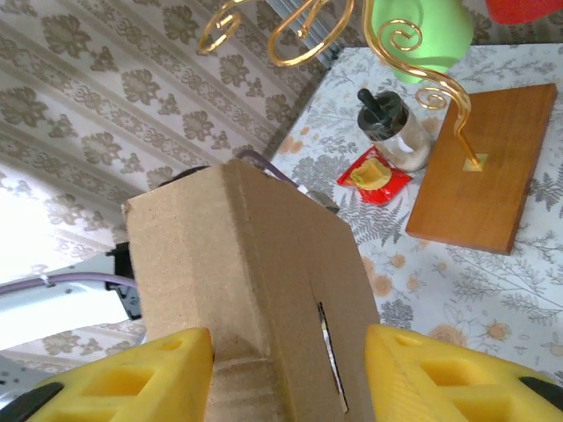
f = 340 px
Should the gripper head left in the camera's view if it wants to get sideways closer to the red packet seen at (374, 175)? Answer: No
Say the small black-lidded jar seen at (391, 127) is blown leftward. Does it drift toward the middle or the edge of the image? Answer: The middle
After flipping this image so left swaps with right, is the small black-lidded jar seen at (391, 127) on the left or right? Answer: Left
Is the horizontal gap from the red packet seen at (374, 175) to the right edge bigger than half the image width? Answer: No
